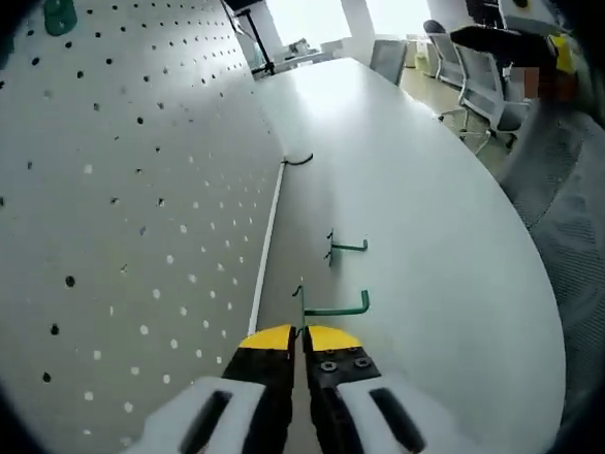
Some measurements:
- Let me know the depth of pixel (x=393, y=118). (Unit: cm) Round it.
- 43 cm
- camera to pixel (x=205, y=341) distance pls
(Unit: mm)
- 138 mm
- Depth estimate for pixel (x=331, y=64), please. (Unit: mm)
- 1205 mm
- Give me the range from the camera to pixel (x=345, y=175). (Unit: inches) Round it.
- 13 in
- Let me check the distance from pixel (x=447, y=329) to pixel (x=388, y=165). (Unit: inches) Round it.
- 10 in
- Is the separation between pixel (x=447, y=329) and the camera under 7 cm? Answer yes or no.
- no
